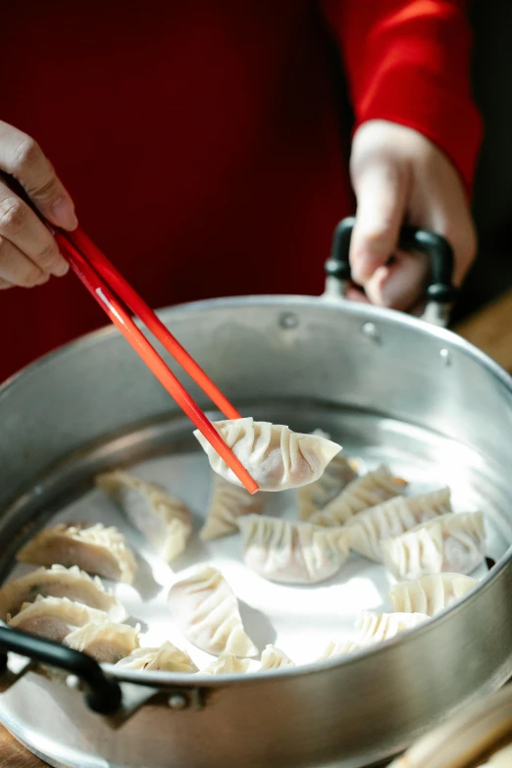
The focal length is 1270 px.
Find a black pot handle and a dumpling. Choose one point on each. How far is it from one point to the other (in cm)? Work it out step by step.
Black pot handle: at (405, 243), depth ~ 86.5 cm
Dumpling: at (271, 454), depth ~ 72.5 cm
Offset in the image plane ~ 16.4 cm
Depth offset = 86.5 - 72.5 = 14.0 cm
Distance = sqrt(offset in the image plane**2 + depth offset**2) = sqrt(16.4**2 + 14.0**2) = 21.6 cm
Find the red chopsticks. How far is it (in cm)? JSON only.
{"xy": [141, 345], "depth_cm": 73.6}
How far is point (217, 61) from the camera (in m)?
0.969
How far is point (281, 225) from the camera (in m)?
1.068
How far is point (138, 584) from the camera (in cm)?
78.8
